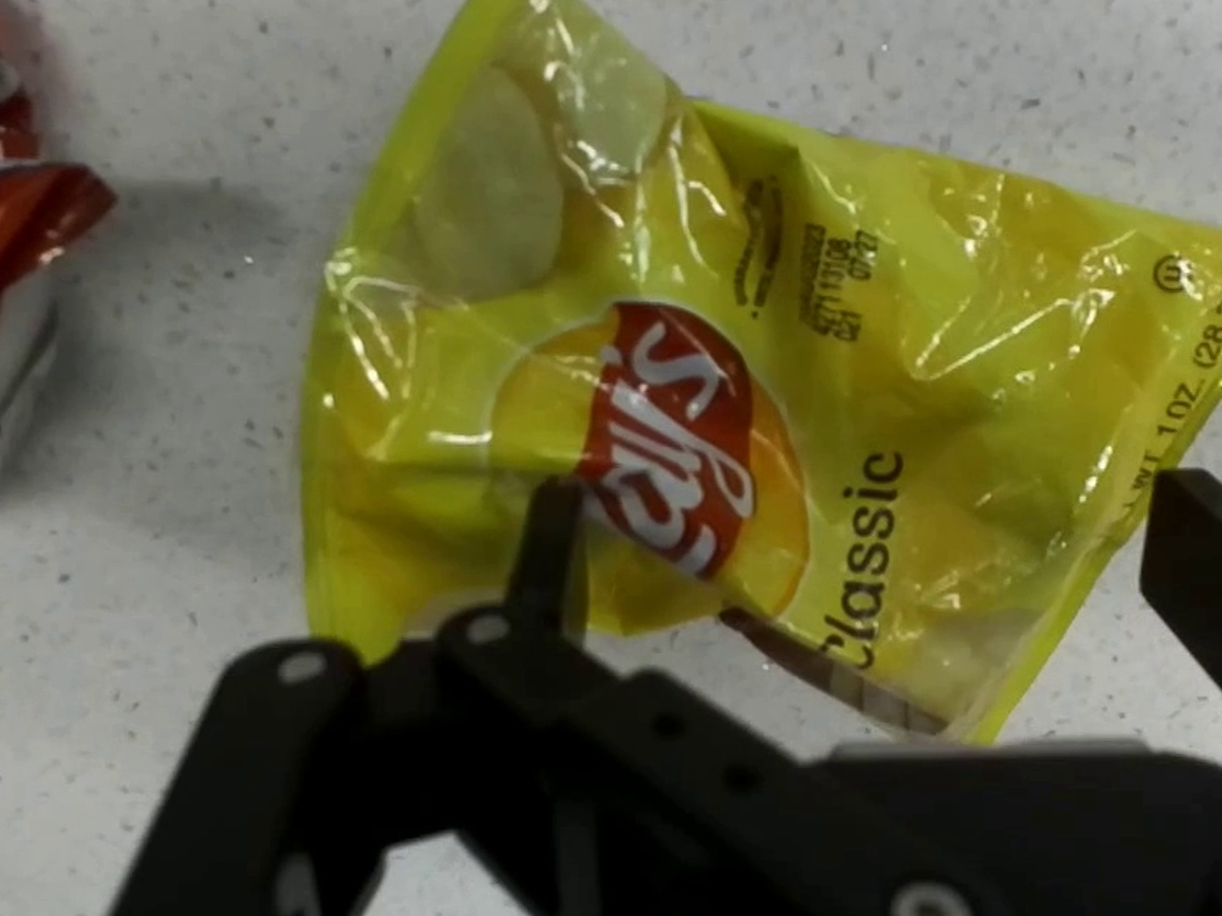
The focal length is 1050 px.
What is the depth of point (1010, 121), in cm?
18.5
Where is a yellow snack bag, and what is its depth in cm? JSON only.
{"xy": [868, 356], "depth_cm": 17.6}
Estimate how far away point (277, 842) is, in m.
0.082
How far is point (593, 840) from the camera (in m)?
0.091
